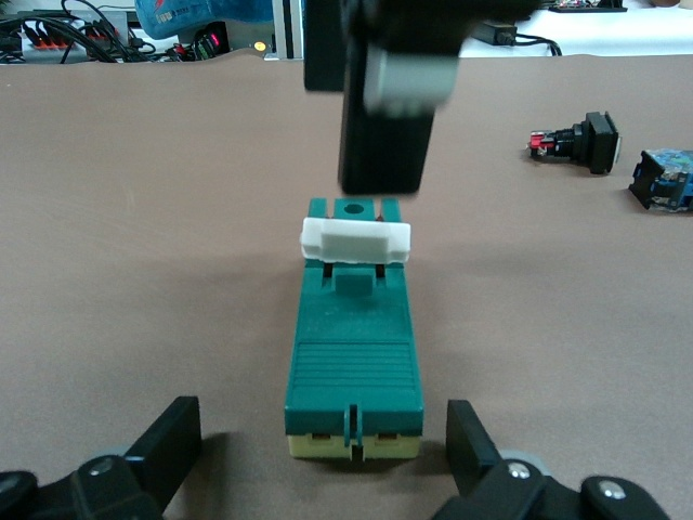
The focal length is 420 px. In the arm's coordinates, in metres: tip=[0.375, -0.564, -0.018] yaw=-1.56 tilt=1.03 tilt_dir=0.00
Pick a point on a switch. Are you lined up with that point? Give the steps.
Switch: pixel (351, 358)
Spot straight below the gripper: (323, 423)
Error right in the picture ≈ 0.011 m
Error up in the picture ≈ 0.000 m
Picture right, in the arm's axes = (cos(yaw), sin(yaw)) = (cos(-1.56), sin(-1.56)) = (0.011, -1.000)
Picture up, in the arm's axes = (-sin(yaw), cos(yaw)) = (1.000, 0.011)
Move = error right · picture right + error up · picture up = 0.011 · (0.011, -1.000) + 0.000 · (1.000, 0.011) = (0.000, -0.011) m
New position = tip + move = (0.375, -0.564) + (0.000, -0.011) = (0.375, -0.575) m
Distance to move = √(0.000² + (-0.011)²) = 0.011 m
Lined up (within 0.02 m)? 0.011 < 0.02, so yes
